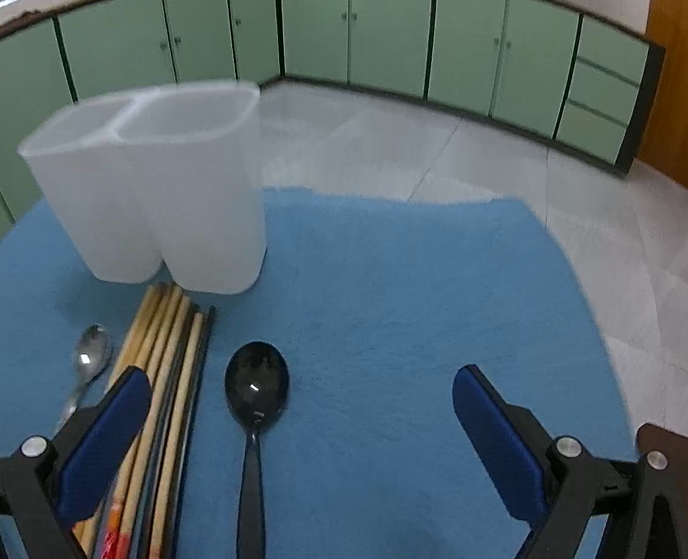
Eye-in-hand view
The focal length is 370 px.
Estimate the camera's range to the surface at [589, 240]. Use centimeters. Round it.

That's 113 centimeters.

distance from camera to the surface at [337, 294]? Use centimeters. Round it.

I'd estimate 25 centimeters.

For this image, determine the depth of the surface at [601, 171]. Use centimeters. Round it.

I'd estimate 153 centimeters.

